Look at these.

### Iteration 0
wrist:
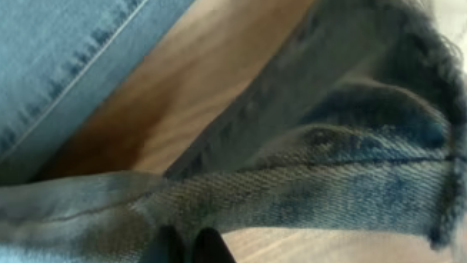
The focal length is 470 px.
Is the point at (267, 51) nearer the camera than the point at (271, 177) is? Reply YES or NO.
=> NO
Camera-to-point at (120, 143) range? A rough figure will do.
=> The depth is 28 cm.
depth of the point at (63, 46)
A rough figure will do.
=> It's 26 cm away.

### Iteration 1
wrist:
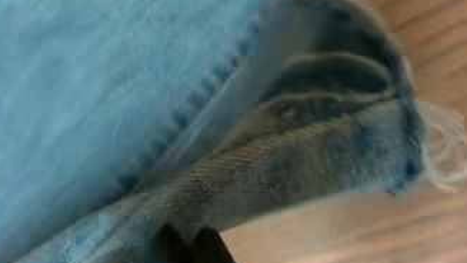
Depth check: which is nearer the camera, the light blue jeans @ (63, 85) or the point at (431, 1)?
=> The point at (431, 1) sits closer.
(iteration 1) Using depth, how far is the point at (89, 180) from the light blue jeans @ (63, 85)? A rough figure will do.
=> Approximately 5 cm.

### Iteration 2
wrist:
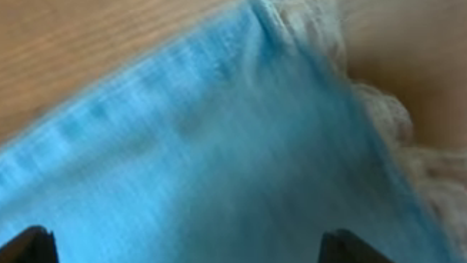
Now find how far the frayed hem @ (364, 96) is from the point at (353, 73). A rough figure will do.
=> The distance is about 1 cm.
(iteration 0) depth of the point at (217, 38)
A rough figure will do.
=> Maybe 25 cm.
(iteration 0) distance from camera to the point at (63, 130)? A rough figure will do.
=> About 28 cm from the camera.
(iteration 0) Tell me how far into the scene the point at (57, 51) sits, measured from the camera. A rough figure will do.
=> Somewhere near 26 cm.
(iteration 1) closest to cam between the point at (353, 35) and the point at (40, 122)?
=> The point at (353, 35).
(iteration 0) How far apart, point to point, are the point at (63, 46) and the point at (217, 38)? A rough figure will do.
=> About 9 cm.
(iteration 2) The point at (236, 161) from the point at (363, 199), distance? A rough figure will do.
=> I get 5 cm.
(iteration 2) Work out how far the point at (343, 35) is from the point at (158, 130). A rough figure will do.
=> Roughly 8 cm.
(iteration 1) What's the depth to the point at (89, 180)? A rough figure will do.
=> The point at (89, 180) sits about 25 cm away.
